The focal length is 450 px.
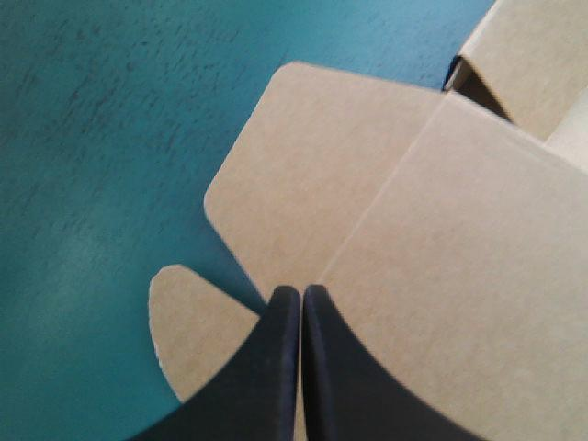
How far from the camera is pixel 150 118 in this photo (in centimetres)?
38.0

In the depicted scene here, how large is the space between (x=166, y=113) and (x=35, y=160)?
0.384 feet

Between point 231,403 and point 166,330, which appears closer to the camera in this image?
point 231,403

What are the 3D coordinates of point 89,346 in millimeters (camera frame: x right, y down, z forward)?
(-153, 111, 343)

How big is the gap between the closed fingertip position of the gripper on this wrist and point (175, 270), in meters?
0.244

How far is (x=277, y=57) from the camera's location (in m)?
0.377

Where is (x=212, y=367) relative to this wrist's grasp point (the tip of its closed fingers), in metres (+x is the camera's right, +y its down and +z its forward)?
(-0.058, 0.086, 0.200)

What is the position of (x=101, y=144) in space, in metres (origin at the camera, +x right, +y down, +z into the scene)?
(-0.159, -0.045, 0.379)

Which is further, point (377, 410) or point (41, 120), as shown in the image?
point (41, 120)

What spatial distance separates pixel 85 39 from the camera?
0.403 meters

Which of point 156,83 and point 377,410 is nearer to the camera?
point 377,410

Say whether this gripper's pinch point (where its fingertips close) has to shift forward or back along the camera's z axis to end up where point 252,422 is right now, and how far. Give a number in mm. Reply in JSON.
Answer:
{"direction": "back", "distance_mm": 59}

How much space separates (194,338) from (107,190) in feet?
0.457

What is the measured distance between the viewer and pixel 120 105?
385mm

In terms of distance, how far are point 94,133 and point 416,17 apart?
0.282 metres

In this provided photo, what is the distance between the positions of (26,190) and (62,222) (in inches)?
1.74

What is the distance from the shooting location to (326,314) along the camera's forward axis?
10.1 cm

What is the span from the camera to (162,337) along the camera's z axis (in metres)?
0.338

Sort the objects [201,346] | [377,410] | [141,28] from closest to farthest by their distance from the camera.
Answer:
[377,410], [201,346], [141,28]

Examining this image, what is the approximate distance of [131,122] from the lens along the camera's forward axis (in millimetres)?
381

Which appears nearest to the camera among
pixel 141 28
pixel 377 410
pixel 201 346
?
pixel 377 410

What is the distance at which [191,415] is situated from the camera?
0.065m

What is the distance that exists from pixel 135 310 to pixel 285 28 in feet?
0.841

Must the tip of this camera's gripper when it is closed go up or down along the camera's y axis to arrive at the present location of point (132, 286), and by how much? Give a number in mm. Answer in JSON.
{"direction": "down", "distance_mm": 35}

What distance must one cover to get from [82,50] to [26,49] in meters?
0.054

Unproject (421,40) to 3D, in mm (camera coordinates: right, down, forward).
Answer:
(102, -127, 365)

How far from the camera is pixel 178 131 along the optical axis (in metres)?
0.374
